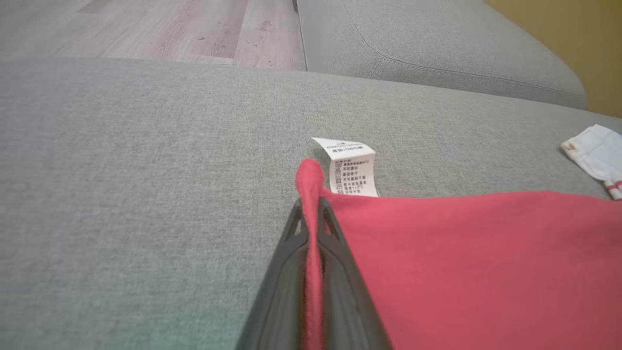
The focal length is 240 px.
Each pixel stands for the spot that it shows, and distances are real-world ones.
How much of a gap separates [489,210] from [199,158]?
0.549ft

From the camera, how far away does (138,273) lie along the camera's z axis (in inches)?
3.68

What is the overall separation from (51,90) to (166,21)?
1179mm

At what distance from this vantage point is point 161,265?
9.7 cm

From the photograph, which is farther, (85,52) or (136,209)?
(85,52)

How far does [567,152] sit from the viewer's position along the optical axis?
19.4cm

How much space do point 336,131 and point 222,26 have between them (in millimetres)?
1226

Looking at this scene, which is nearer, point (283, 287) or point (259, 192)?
point (283, 287)

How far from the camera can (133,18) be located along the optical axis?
99.5 cm

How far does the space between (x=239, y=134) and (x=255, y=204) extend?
0.055 meters

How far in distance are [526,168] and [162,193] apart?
0.240 meters

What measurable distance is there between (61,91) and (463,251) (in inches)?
10.86

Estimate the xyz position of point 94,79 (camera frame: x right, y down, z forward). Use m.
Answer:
(-0.165, -0.081, 0.174)

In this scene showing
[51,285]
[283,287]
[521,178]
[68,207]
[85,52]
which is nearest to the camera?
[283,287]

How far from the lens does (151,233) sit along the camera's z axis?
0.104m

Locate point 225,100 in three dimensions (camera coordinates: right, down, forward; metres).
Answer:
(-0.063, -0.062, 0.175)

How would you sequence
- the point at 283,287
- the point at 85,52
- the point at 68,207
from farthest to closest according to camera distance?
the point at 85,52 → the point at 68,207 → the point at 283,287

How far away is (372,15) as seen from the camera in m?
0.453

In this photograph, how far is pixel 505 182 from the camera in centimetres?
15.8

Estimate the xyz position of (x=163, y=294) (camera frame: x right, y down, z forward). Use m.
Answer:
(-0.057, 0.042, 0.090)

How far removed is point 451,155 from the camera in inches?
6.60

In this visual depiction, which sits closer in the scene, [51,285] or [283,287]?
[283,287]

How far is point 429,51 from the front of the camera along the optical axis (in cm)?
39.4
